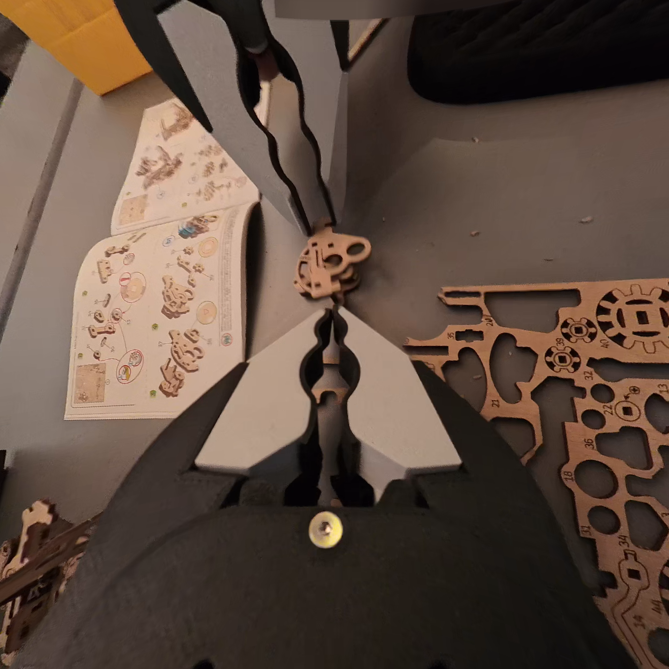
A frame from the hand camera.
The photo places the open instruction booklet near (159,318) at a depth of 185 mm.
The estimated distance from the open instruction booklet near (159,318) to the surface at (414,127) is 210 mm.
The camera is separated from the cut-out plywood parts sheet near (564,391) by 120 mm.
Measured point to point, the surface at (356,135) and the cut-out plywood parts sheet near (564,391) are 199 mm apart.
The estimated distance from the surface at (96,575) to the surface at (482,332) is 146 mm.
The photo places the surface at (356,135) at a depth of 197 mm.
In this image, the depth of the surface at (414,127) is roughly 184 mm.
The camera is separated from the surface at (24,336) by 235 mm.
